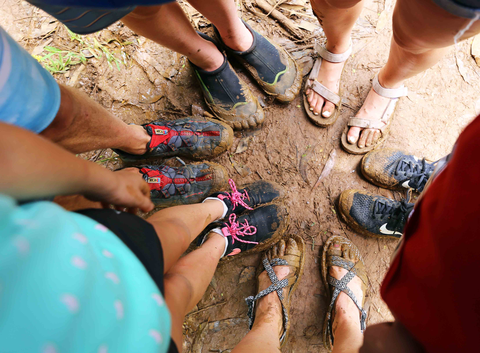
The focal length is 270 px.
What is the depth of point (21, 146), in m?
0.253
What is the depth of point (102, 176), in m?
0.297
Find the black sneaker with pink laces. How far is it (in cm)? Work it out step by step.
Location: (250, 230)
Endpoints: (198, 245), (289, 217)
Span in pixels = √((289 − 198)² + (245 − 217)²) = 95 px
Physical span ≈ 21.3 cm
Distance = focal length × physical span ÷ span in pixels = 270 × 21.3 ÷ 95 = 60.5 cm
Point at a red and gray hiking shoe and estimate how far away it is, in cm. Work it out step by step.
Location: (184, 138)
Endpoints: (113, 150), (232, 133)
Span in pixels = √((232 − 113)² + (150 − 133)²) = 120 px
Physical span ≈ 27.7 cm
Distance = focal length × physical span ÷ span in pixels = 270 × 27.7 ÷ 120 = 62.3 cm
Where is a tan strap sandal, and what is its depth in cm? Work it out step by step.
Location: (285, 283)
Endpoints: (280, 347), (292, 235)
Span in pixels = √((292 − 280)² + (347 − 235)²) = 113 px
Physical span ≈ 25.2 cm
Distance = focal length × physical span ÷ span in pixels = 270 × 25.2 ÷ 113 = 60.2 cm
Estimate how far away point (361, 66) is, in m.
0.687
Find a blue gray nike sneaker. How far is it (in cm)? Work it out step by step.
Location: (396, 169)
Endpoints: (362, 163), (431, 174)
Span in pixels = √((431 − 362)² + (174 − 163)²) = 70 px
Physical span ≈ 15.9 cm
Distance = focal length × physical span ÷ span in pixels = 270 × 15.9 ÷ 70 = 61.3 cm
